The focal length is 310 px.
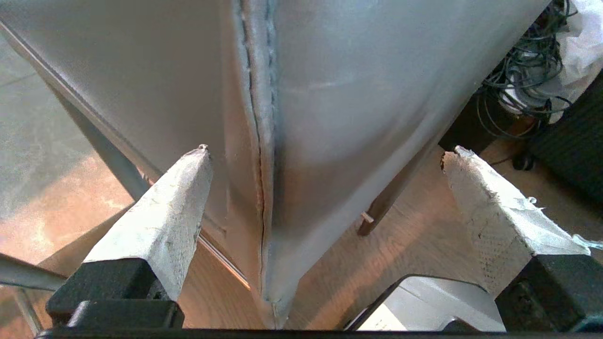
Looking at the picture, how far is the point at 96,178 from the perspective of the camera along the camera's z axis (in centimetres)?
82.5

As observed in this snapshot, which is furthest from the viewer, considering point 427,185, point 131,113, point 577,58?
point 427,185

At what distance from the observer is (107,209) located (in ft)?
2.579

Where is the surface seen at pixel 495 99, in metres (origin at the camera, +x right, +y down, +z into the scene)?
(0.489, -0.192, 0.772)

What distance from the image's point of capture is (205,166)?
0.414ft

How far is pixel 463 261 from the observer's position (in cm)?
85.0

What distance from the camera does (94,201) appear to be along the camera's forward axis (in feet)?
2.595

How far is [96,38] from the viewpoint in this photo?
30.7 cm

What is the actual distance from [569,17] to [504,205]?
893 millimetres

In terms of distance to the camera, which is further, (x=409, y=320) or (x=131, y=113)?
(x=409, y=320)

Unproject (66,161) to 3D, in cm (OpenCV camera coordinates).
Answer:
(-66.0, -3.5, 83.4)

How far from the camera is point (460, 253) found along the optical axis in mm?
862

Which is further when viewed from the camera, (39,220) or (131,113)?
(39,220)

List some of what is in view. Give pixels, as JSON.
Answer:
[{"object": "backrest", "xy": [264, 94]}]

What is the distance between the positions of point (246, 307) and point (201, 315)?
10.2cm

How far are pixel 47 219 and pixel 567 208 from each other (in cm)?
138.7

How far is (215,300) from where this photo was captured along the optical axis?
28.16 inches

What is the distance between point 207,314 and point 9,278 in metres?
0.365
